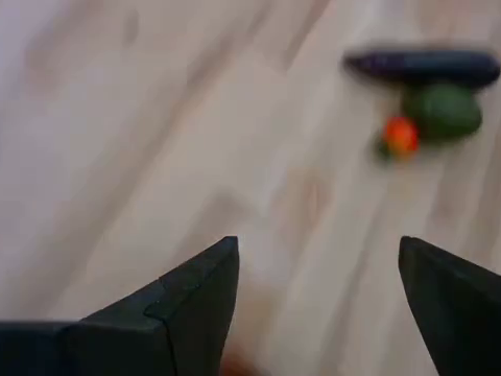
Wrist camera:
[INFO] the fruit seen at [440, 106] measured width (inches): 2.3
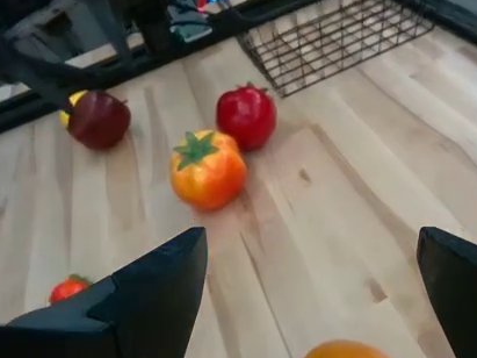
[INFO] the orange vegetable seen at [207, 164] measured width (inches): 2.8
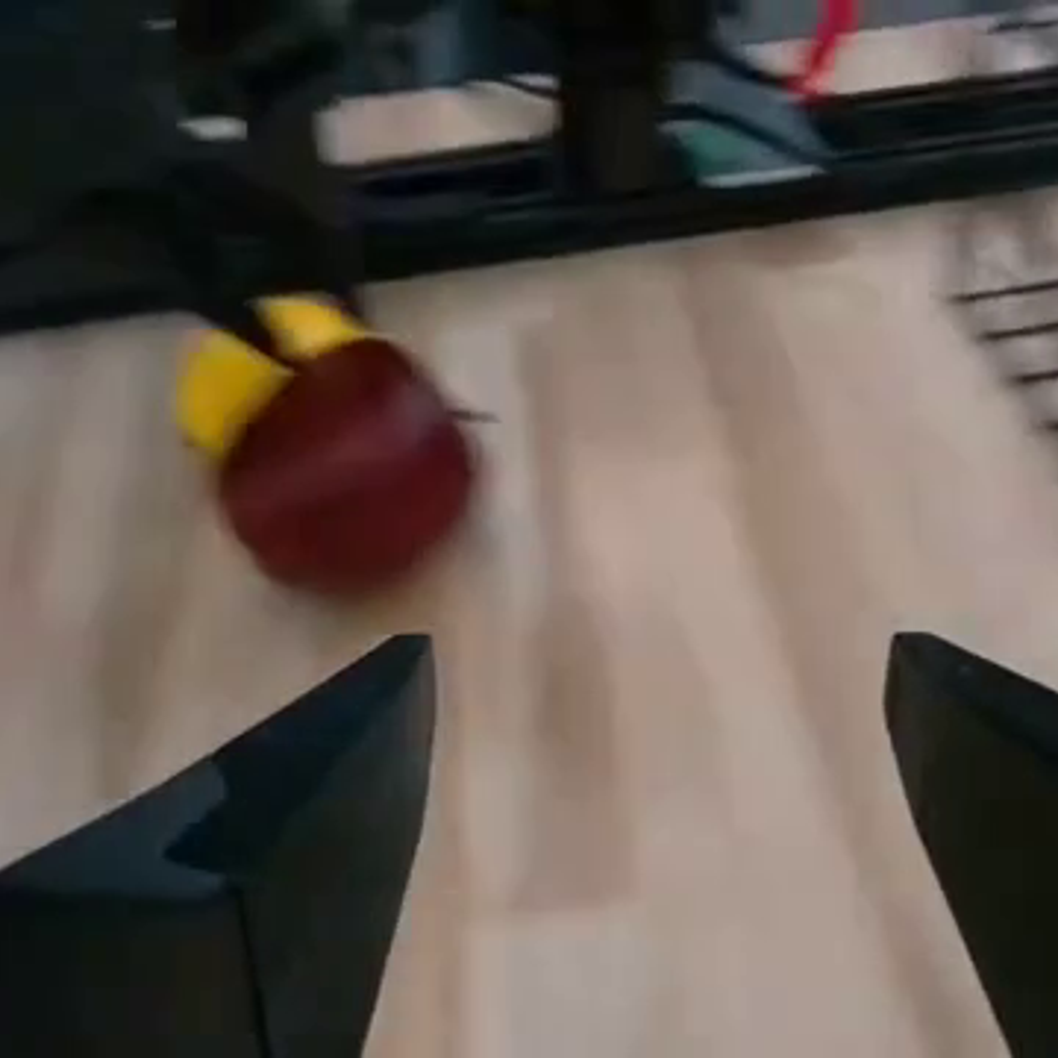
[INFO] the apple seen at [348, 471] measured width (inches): 2.8
